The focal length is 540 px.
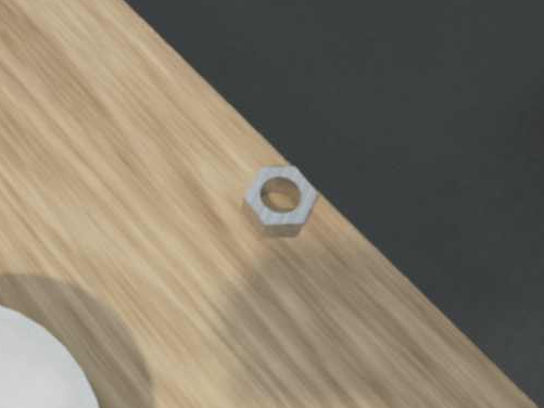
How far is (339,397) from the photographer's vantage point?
195mm

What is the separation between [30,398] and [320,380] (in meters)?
0.101

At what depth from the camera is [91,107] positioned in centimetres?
23.9

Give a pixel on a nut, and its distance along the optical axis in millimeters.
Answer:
[282,186], 226 millimeters

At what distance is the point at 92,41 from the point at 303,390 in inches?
7.32

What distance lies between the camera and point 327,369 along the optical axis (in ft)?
0.654

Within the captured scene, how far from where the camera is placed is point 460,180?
1.400 m

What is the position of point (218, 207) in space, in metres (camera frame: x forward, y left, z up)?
(0.224, 0.022, -0.002)

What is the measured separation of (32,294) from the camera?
0.196m

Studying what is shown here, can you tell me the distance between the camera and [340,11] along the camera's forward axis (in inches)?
64.09

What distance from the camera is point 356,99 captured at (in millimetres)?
1480

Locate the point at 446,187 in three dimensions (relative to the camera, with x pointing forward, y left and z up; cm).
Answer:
(138.5, -43.1, 4.1)

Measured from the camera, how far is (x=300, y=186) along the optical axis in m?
0.219
